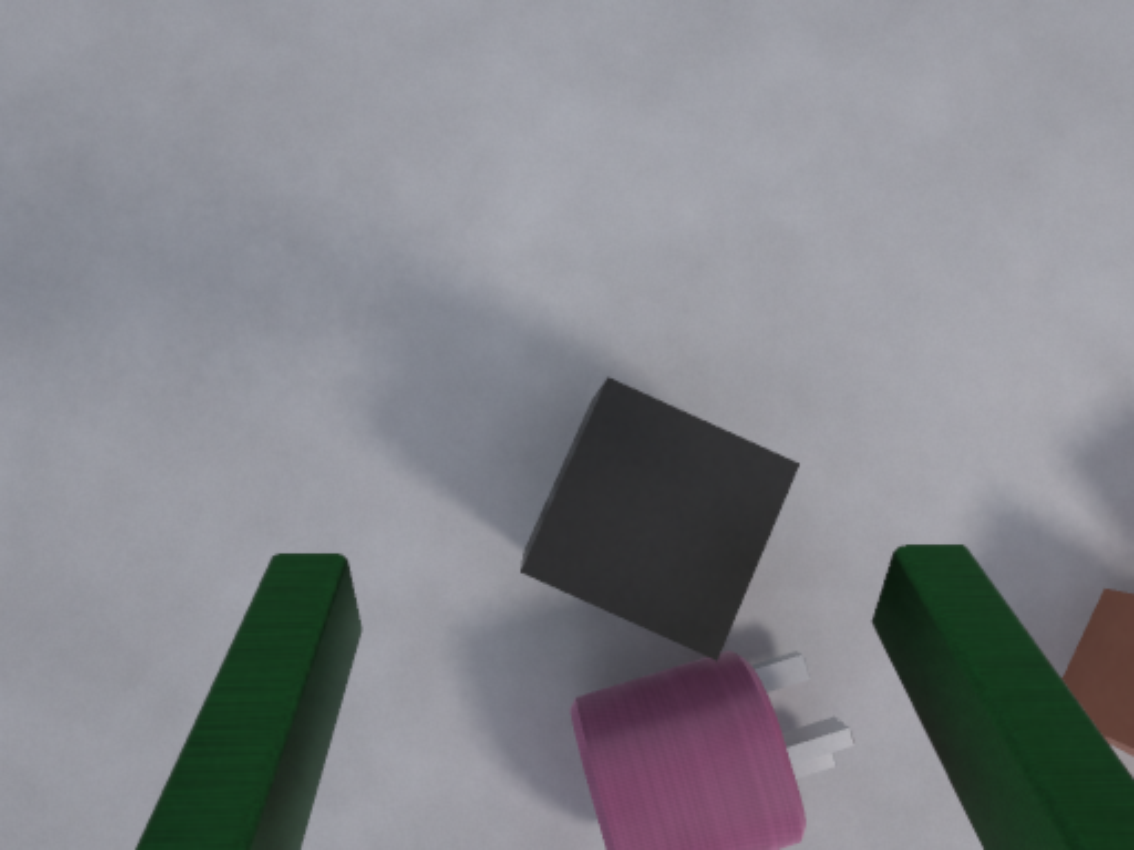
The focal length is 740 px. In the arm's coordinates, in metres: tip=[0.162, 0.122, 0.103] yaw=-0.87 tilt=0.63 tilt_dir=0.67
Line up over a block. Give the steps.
Block: at (658, 516)
Going straight down, the gripper lands at: (599, 561)
Gap right in the picture: about 0.012 m
Gap up in the picture: about 0.008 m
Picture right, in the arm's axes = (cos(yaw), sin(yaw)) = (cos(-0.87), sin(-0.87)) = (0.645, -0.764)
Picture up, in the arm's axes = (-sin(yaw), cos(yaw)) = (0.764, 0.645)
Move = gap right * picture right + gap up * picture up = 0.012 * (0.645, -0.764) + 0.008 * (0.764, 0.645) = (0.014, -0.004) m
Goal = tip + move = (0.162, 0.122) + (0.014, -0.004) = (0.176, 0.118) m
Distance to move = sqrt(0.014^2 + (-0.004)^2) = 0.015 m
Lined up before moving (within 0.02 m)? 0.015 < 0.02, so yes
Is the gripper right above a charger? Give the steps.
Charger: at (700, 755)
Going straight down, the gripper lands at: (599, 561)
Gap right in the picture: about 0.022 m
Gap up in the picture: about -0.044 m
Picture right, in the arm's axes = (cos(yaw), sin(yaw)) = (cos(-0.87), sin(-0.87)) = (0.645, -0.764)
Picture up, in the arm's axes = (-sin(yaw), cos(yaw)) = (0.764, 0.645)
Move = gap right * picture right + gap up * picture up = 0.022 * (0.645, -0.764) + (-0.044) * (0.764, 0.645) = (-0.019, -0.045) m
Goal = tip + move = (0.162, 0.122) + (-0.019, -0.045) = (0.143, 0.077) m
Distance to move = sqrt((-0.019)^2 + (-0.045)^2) = 0.049 m
Lined up (within 0.02 m)? 0.049 >= 0.02, so no
